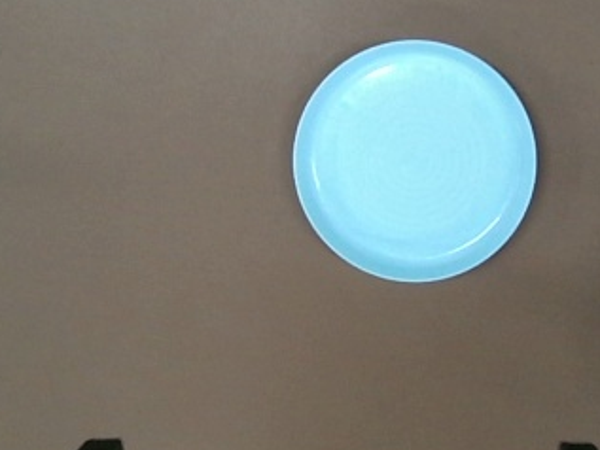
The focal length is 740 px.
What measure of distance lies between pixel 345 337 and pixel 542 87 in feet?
0.840

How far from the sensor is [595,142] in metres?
0.537

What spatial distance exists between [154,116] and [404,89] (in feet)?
0.673

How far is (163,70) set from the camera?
60.1cm

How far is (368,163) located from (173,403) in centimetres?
27.5

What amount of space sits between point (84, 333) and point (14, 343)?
0.222ft

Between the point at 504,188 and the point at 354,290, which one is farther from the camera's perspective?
the point at 354,290

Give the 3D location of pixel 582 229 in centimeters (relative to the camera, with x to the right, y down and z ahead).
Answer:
(22.0, 0.4, 55.2)

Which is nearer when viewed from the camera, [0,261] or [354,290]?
[354,290]

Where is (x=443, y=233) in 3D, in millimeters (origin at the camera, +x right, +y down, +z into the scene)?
(114, 7, 569)

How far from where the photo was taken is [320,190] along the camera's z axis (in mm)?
583

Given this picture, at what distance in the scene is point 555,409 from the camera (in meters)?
0.585

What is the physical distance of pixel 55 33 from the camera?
2.018 ft

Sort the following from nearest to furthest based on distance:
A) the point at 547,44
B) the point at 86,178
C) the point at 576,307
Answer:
1. the point at 547,44
2. the point at 576,307
3. the point at 86,178

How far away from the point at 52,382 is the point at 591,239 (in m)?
0.481

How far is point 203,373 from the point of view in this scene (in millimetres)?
647

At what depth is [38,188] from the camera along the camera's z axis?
64.6 centimetres

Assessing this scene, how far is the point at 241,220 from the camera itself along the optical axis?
0.612 meters

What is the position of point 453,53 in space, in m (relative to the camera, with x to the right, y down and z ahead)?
(0.114, -0.127, 0.534)

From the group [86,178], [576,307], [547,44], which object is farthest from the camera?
[86,178]

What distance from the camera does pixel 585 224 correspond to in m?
0.550

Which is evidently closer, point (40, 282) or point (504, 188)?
point (504, 188)

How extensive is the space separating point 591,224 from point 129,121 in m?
0.379
